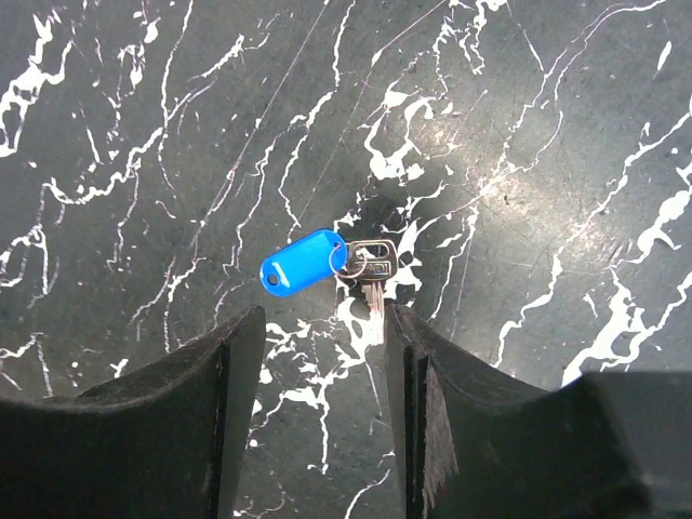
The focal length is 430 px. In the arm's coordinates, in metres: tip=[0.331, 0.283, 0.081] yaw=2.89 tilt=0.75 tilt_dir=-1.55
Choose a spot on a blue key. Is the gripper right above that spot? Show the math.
Blue key: pixel (298, 265)
Going straight down, the gripper lands at: (357, 278)
Gap right in the image ≈ -0.029 m
Gap up in the image ≈ 0.006 m
Image right, in the arm's axes = (cos(yaw), sin(yaw)) = (cos(2.89), sin(2.89)) = (-0.969, 0.249)
Image up, in the arm's axes = (-sin(yaw), cos(yaw)) = (-0.249, -0.969)
Move = gap right × image right + gap up × image up = -0.029 × (-0.969, 0.249) + 0.006 × (-0.249, -0.969) = (0.027, -0.013) m
Goal = tip + move = (0.331, 0.283) + (0.027, -0.013) = (0.358, 0.270) m
Length of the move = √(0.027² + (-0.013)²) = 0.030 m
Lined up (within 0.02 m)? 0.030 ≥ 0.02, so no
